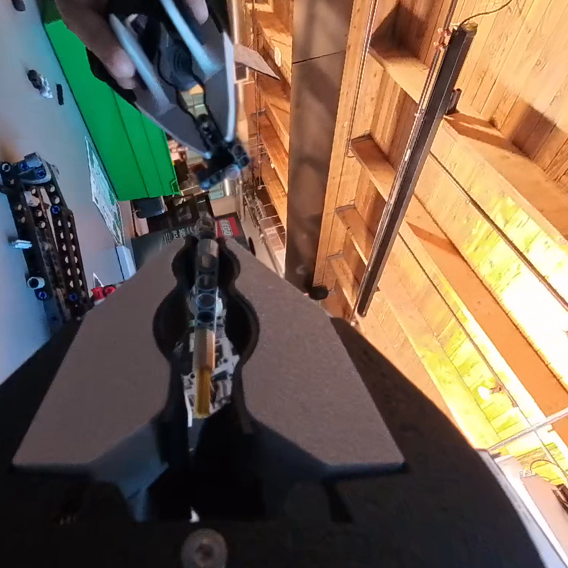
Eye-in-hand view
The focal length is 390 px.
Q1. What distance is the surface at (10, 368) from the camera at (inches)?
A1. Somewhere near 6.7 inches.

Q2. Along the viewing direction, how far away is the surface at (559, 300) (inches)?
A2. About 134.1 inches.

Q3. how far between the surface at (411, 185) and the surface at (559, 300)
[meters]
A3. Roughly 1.564 meters in a straight line.

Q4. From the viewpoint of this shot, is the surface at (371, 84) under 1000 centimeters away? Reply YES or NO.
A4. YES

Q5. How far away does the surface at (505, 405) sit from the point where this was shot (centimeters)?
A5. That's 445.1 centimeters.

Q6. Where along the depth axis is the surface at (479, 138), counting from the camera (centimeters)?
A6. 353.0 centimeters or so.

